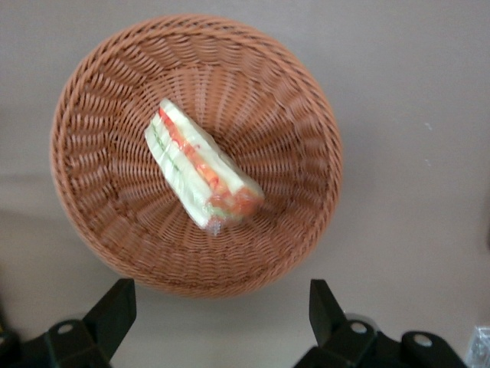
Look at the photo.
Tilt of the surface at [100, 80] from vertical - 31°
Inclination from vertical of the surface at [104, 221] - 26°
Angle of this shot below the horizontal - 71°
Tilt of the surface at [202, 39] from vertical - 28°
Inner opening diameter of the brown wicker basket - 27.2 cm
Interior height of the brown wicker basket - 4.4 cm
